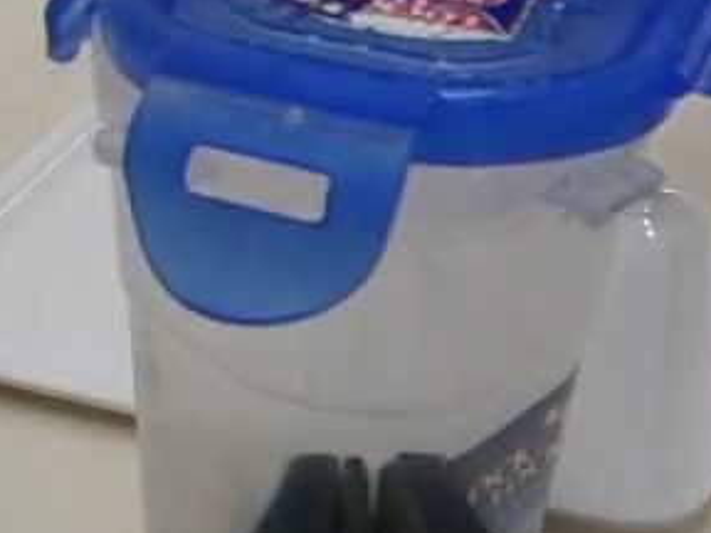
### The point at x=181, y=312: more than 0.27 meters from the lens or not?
No.

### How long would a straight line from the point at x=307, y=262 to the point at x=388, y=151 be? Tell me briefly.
Close to 0.018 meters.

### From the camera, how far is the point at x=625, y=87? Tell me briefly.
The point at x=625, y=87 sits about 0.147 meters away.

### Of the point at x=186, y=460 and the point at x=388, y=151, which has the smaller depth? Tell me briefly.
The point at x=388, y=151 is nearer.

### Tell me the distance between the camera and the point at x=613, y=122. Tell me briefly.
About 0.147 meters from the camera.

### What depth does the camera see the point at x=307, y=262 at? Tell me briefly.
Maybe 0.147 meters.

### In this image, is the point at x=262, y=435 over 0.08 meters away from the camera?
Yes.

